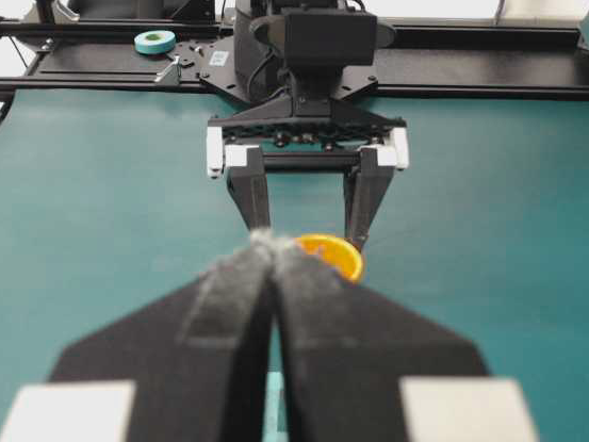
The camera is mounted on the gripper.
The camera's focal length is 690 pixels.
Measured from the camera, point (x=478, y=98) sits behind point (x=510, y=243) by 15.2 cm.
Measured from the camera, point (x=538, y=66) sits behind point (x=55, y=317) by 25.6 cm.
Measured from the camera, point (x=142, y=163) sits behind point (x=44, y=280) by 10.3 cm.
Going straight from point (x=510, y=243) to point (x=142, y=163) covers 26.2 cm.
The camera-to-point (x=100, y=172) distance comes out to 49.4 cm.
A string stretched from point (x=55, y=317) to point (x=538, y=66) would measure 47.6 cm.
